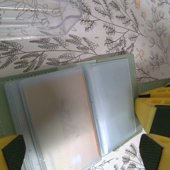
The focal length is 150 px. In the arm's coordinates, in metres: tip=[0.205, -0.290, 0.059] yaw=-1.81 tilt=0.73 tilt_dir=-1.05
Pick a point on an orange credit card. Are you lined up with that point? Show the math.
Orange credit card: at (59, 117)
Spot straight below the gripper: (57, 128)
Offset right in the picture: about 0.002 m
Offset up in the picture: about 0.010 m
Picture right, in the arm's axes = (cos(yaw), sin(yaw)) = (cos(-1.81), sin(-1.81)) = (-0.237, -0.972)
Picture up, in the arm's axes = (-sin(yaw), cos(yaw)) = (0.972, -0.237)
Move = offset right * picture right + offset up * picture up = 0.002 * (-0.237, -0.972) + 0.010 * (0.972, -0.237) = (0.009, -0.004) m
Target = tip + move = (0.205, -0.290) + (0.009, -0.004) = (0.214, -0.294) m
Distance to move = sqrt(0.009^2 + (-0.004)^2) = 0.010 m
Lined up (within 0.02 m)? 0.010 < 0.02, so yes
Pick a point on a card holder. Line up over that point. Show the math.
Card holder: at (123, 65)
Spot straight below the gripper: (57, 128)
Offset right in the picture: about 0.083 m
Offset up in the picture: about 0.061 m
Picture right, in the arm's axes = (cos(yaw), sin(yaw)) = (cos(-1.81), sin(-1.81)) = (-0.237, -0.972)
Picture up, in the arm's axes = (-sin(yaw), cos(yaw)) = (0.972, -0.237)
Move = offset right * picture right + offset up * picture up = 0.083 * (-0.237, -0.972) + 0.061 * (0.972, -0.237) = (0.040, -0.095) m
Target = tip + move = (0.205, -0.290) + (0.040, -0.095) = (0.245, -0.385) m
Distance to move = sqrt(0.040^2 + (-0.095)^2) = 0.103 m
Lined up already (within 0.02 m)? 0.103 >= 0.02, so no
